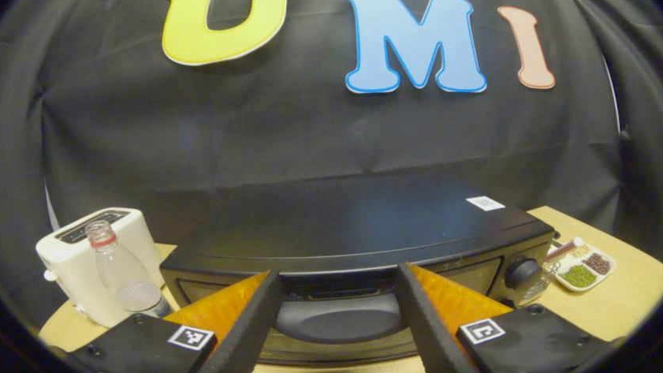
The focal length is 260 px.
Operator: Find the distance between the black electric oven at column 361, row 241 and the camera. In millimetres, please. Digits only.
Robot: 194
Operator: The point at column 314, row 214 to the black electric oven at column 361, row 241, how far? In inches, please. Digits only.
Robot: 3.0
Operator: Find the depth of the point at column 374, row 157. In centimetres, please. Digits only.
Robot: 50.7
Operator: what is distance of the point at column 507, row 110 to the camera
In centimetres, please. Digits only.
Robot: 49.7
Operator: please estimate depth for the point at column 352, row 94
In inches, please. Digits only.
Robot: 18.6
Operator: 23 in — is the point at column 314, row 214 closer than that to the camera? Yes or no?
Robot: Yes
